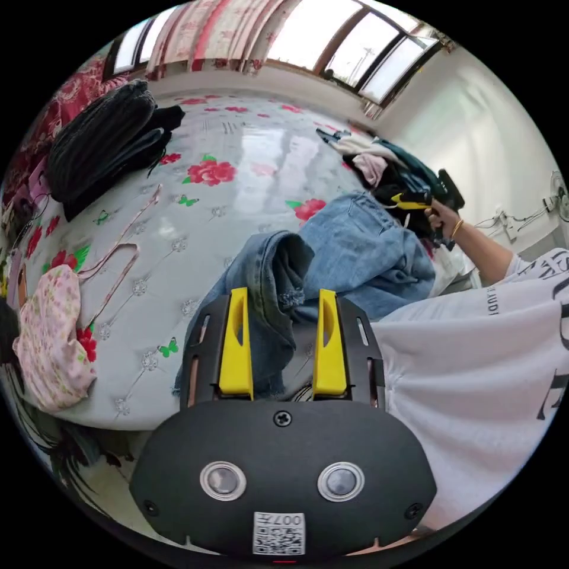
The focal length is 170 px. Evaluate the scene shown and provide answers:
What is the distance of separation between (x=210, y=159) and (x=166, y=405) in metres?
0.757

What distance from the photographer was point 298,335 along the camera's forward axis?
1.202ft

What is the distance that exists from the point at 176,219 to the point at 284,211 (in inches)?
12.51

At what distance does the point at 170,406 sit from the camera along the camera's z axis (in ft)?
0.772

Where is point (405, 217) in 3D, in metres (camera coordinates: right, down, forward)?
(0.628, -0.380, 0.699)

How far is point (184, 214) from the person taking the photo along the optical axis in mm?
377

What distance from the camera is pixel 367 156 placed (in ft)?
2.258

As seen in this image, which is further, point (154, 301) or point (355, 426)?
point (154, 301)

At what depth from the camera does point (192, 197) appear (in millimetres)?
401

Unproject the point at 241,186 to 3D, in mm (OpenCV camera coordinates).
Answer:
(-145, -333, 470)

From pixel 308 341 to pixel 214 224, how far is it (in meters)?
0.378

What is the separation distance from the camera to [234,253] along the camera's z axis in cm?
38.9

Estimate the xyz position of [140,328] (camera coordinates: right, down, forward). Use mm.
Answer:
(-307, 82, 265)

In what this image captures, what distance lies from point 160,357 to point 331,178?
2.897 ft

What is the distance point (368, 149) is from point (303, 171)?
1.761ft

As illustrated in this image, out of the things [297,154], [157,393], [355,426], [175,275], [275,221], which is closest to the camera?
[355,426]

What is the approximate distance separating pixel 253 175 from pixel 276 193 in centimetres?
11.6

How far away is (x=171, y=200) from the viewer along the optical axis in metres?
0.376

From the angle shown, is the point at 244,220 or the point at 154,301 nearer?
the point at 154,301

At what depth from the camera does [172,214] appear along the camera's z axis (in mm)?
365

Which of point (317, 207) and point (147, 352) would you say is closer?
point (147, 352)

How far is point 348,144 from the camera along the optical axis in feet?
2.603

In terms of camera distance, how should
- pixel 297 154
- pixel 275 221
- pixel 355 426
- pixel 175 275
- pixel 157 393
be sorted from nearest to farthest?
pixel 355 426 < pixel 157 393 < pixel 175 275 < pixel 275 221 < pixel 297 154
